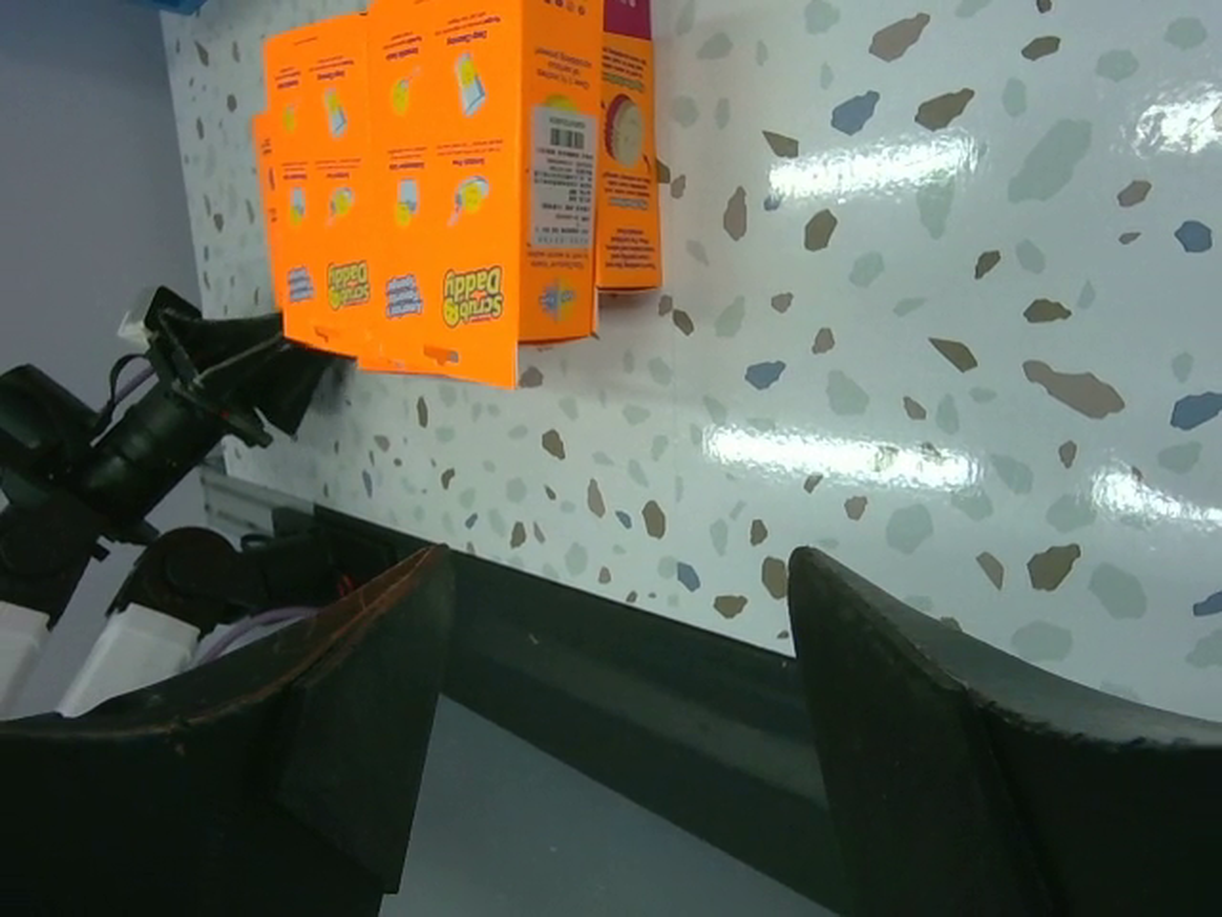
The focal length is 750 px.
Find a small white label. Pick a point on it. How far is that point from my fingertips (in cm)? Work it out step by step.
Where the fingertips would meet: at (619, 560), depth ≈ 14.9 cm
Small white label: at (562, 138), depth ≈ 27.4 cm
Forward = object depth - fingertip depth = 27.4 - 14.9 = 12.5 cm
Right of the fingertips ≈ -2.2 cm
Down from the fingertips ≈ -13.9 cm
Straight-line distance = √(forward² + right² + down²) = √(12.5² + (-2.2)² + (-13.9)²) = 18.8 cm
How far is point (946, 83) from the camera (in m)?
0.246
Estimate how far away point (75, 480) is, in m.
0.485
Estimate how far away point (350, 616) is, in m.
0.102
